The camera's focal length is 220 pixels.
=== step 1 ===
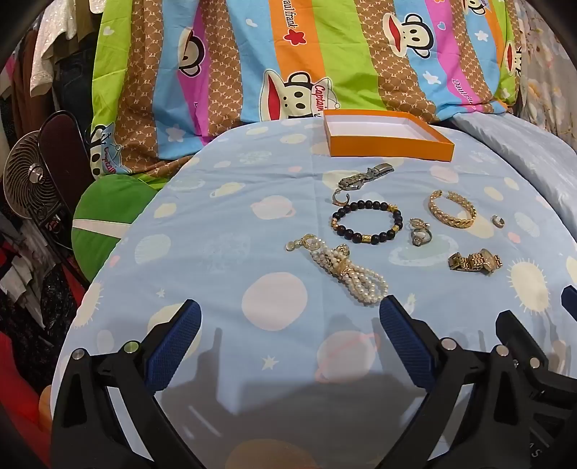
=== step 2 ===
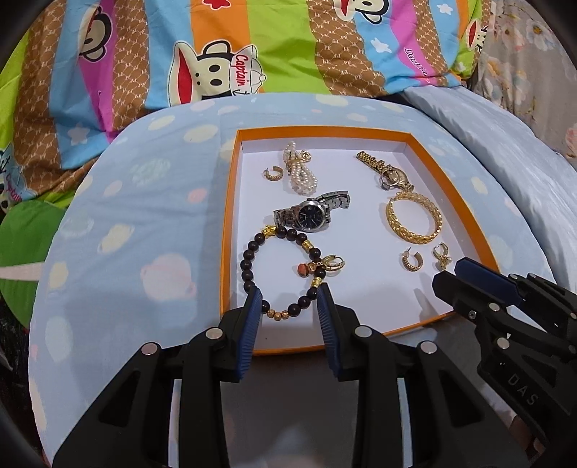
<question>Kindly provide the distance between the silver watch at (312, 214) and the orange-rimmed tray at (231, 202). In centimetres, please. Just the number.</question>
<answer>6.4</answer>
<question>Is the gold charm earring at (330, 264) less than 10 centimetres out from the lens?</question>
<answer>No.</answer>
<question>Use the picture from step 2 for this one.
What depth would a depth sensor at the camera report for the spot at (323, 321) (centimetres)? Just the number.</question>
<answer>9.9</answer>
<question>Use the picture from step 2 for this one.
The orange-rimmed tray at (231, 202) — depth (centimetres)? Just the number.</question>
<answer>16.9</answer>
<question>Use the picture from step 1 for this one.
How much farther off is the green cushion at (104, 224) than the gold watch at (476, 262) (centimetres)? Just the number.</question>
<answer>24.2</answer>
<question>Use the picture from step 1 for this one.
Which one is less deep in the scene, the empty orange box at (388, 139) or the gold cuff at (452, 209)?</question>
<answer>gold cuff</answer>
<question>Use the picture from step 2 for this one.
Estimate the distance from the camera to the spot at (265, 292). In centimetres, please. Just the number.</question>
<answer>14.4</answer>
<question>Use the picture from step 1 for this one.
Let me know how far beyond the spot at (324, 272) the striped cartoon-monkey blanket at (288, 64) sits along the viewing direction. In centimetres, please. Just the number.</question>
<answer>31.4</answer>
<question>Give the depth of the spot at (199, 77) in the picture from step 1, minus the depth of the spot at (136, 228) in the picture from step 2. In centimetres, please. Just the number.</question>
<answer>36.4</answer>
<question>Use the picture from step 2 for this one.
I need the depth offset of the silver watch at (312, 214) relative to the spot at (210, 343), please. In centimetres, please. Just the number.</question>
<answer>9.4</answer>
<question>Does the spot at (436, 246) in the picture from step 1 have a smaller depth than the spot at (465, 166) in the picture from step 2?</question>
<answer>Yes.</answer>
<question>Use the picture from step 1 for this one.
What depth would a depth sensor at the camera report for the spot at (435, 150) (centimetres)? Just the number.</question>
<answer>26.8</answer>
